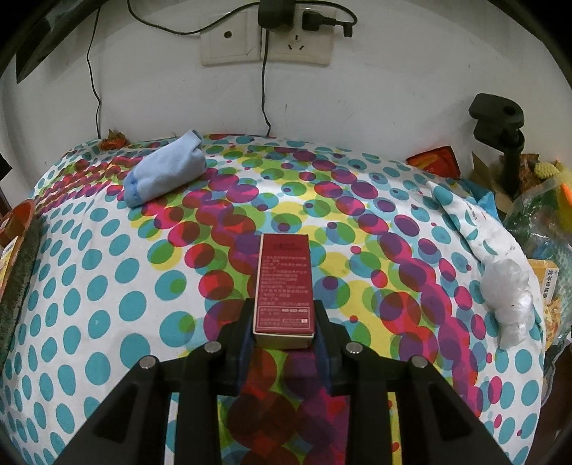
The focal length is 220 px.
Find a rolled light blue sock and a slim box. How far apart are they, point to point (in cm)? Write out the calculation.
Rolled light blue sock: pixel (163, 168), depth: about 17.9 cm
Slim box: pixel (283, 283), depth: about 10.9 cm
Gap in the image plane: about 14.7 cm
Depth gap = 17.9 - 10.9 = 7.0 cm
Distance = sqrt(gap in the image plane^2 + depth gap^2) = sqrt(14.7^2 + 7.0^2) = 16.3 cm
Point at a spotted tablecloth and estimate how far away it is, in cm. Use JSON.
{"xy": [107, 286], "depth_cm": 13.2}
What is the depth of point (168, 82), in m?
0.232
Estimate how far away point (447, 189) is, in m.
0.237
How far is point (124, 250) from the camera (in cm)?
15.6
